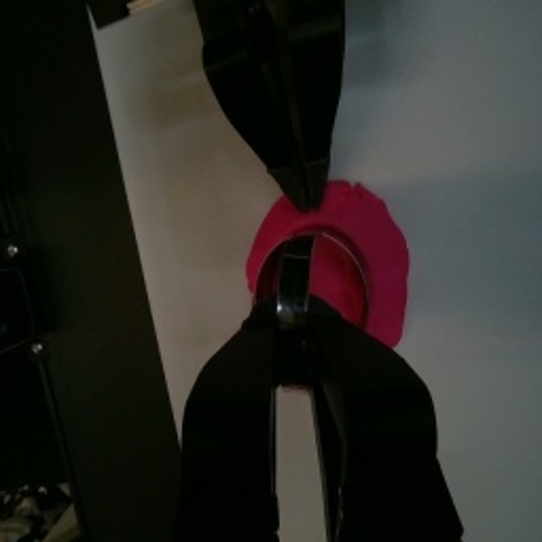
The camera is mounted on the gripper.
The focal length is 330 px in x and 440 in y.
Depth ordering question: the pink dough at x=365, y=229 in front of the white cutting board at x=191, y=233 relative to the camera? True or false? true
Guess how far point x=475, y=147 is from the lens. Reply in plain English. Relative to the camera, point x=475, y=147 sits at a depth of 165 mm.
distance camera point x=475, y=401
Reply in plain English. The distance from the camera to point x=475, y=401 is 184 mm.
Find the distance between point x=447, y=253 and the pink dough at x=365, y=229. Reply in plain English. Point x=447, y=253 and the pink dough at x=365, y=229 sit about 46 mm from each other.
